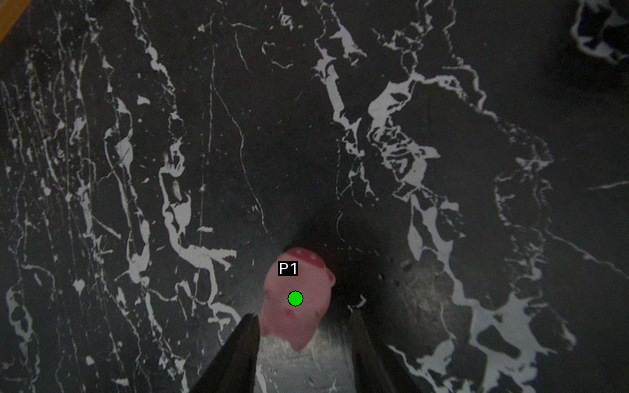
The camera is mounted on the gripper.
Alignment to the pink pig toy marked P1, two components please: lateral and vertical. 0 centimeters left, then 1 centimeter up
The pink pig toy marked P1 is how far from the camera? 9 centimeters
